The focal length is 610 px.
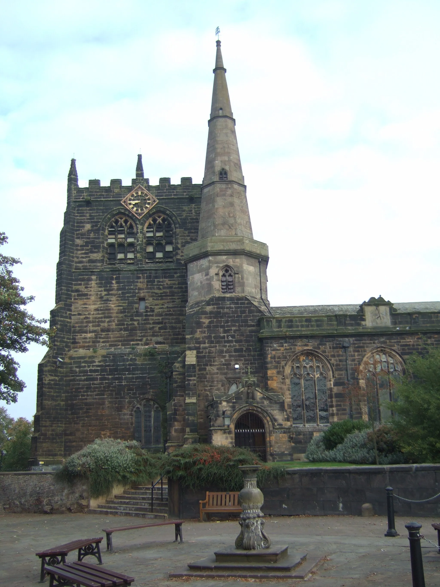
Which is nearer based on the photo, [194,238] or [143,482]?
[143,482]

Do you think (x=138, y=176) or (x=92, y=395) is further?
(x=138, y=176)

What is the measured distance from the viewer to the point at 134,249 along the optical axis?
104 feet

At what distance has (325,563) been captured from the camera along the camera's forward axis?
31.2 feet

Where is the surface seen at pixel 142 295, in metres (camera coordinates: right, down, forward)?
(-3.86, 0.12, 30.66)

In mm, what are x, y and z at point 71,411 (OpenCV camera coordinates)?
(-6866, 5469, 28328)

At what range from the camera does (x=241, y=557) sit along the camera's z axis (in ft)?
30.7

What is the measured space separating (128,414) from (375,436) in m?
14.0

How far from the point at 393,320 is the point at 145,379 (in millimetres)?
11523

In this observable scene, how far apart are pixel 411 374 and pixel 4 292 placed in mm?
16362

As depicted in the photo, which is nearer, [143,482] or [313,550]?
[313,550]

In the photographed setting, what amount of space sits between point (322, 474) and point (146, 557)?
545 cm

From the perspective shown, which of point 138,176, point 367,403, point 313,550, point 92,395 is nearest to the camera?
point 313,550

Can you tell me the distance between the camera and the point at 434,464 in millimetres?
13828

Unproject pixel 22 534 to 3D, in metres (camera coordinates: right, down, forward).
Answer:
(-4.85, 5.91, 15.05)

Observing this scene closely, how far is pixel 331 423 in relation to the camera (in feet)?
79.2

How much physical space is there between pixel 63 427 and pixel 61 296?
6.30m

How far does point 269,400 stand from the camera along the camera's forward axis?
75.5 ft

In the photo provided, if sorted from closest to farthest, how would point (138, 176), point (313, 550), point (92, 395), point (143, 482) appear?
point (313, 550) → point (143, 482) → point (92, 395) → point (138, 176)

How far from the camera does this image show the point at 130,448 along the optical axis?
21.8 metres

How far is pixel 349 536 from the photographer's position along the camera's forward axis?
38.6ft

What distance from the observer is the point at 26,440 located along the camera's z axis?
117 feet

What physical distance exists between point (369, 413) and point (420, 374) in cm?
452
